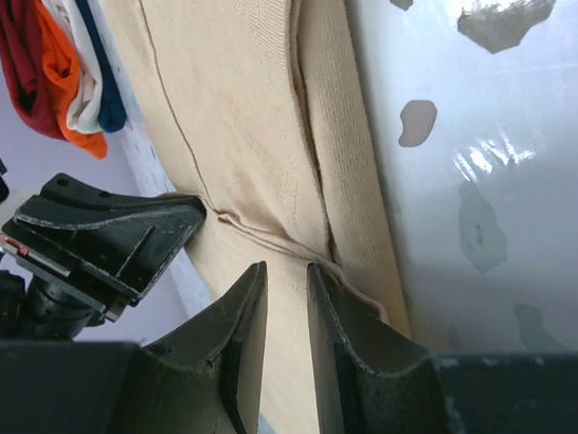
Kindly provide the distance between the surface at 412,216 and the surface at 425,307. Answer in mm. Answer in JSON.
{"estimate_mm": 27}

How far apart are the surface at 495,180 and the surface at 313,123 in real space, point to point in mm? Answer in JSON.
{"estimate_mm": 48}

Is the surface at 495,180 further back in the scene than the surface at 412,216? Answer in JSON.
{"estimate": false}

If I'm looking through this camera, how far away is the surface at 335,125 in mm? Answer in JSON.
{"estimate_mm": 102}

